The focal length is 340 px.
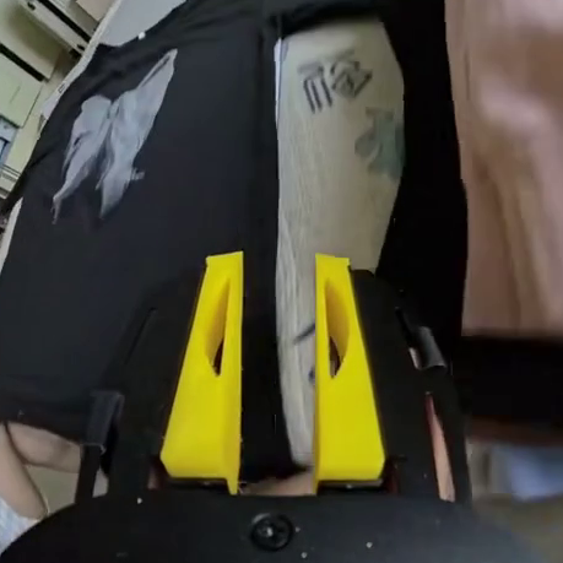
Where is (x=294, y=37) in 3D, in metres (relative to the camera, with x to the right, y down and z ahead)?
(0.017, -0.270, 0.325)

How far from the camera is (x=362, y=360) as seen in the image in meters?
0.080

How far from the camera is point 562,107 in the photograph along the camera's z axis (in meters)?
0.094

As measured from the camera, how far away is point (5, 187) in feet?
5.493

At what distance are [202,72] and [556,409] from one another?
0.436 metres

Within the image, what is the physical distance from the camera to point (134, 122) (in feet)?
1.270

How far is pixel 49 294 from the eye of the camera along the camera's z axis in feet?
1.193

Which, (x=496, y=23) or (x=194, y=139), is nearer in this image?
(x=496, y=23)

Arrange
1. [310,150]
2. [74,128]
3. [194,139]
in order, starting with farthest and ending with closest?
[74,128], [194,139], [310,150]

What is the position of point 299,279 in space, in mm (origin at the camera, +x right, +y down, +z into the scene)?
(13, -2, 249)

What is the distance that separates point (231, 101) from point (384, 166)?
0.179 metres

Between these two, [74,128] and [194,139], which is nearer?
[194,139]

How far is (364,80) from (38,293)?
447mm

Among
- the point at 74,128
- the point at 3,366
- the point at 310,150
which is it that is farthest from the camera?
the point at 74,128

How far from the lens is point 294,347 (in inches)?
9.22

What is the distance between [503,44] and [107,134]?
46.6 cm

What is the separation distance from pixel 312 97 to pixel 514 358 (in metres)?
0.268

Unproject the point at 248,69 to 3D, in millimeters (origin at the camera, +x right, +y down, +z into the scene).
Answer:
(-34, -223, 321)

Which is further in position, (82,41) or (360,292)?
(82,41)

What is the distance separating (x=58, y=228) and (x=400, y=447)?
474 mm

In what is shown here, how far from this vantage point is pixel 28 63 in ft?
5.665

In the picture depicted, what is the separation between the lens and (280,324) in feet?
0.800

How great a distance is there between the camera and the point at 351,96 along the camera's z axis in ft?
0.879
